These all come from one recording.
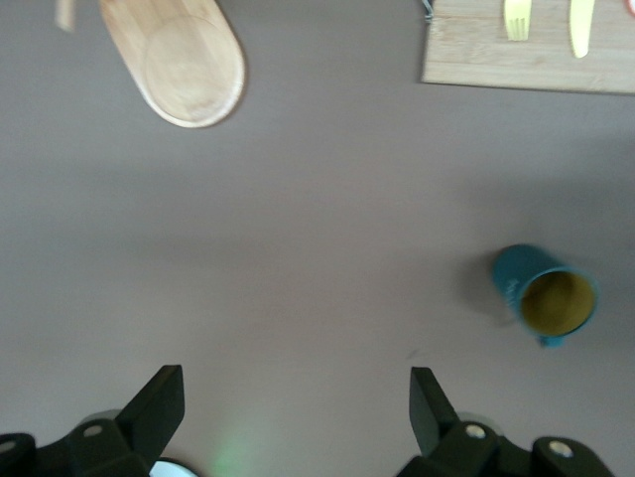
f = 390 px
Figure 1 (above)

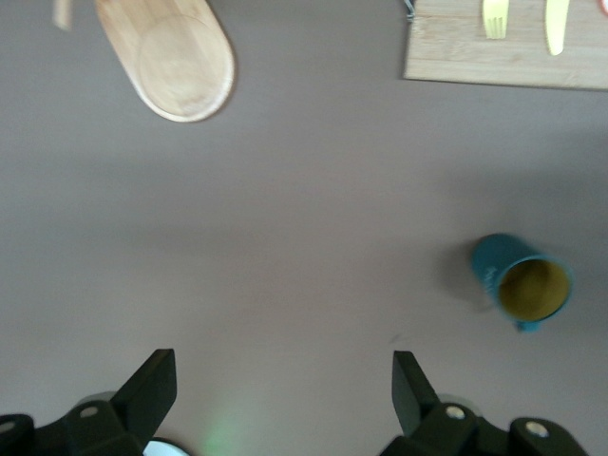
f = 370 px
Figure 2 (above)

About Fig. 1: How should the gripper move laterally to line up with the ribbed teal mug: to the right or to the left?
right
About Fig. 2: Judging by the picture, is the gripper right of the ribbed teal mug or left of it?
left
